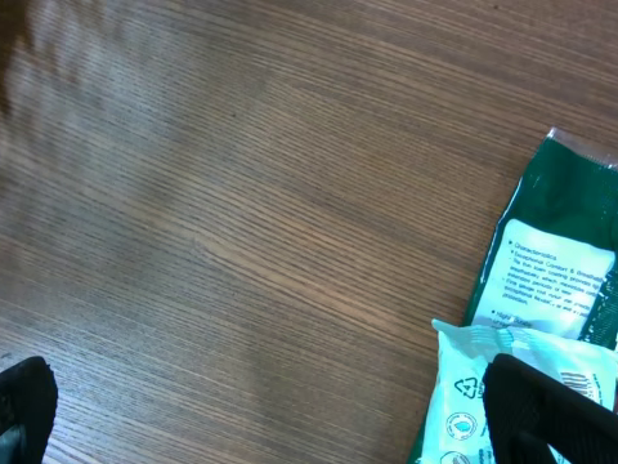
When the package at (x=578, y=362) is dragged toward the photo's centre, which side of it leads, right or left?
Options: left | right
left
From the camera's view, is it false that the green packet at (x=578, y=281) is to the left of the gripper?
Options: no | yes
yes
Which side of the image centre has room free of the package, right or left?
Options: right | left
left
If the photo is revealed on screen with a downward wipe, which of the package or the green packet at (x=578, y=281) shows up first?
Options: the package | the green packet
the green packet
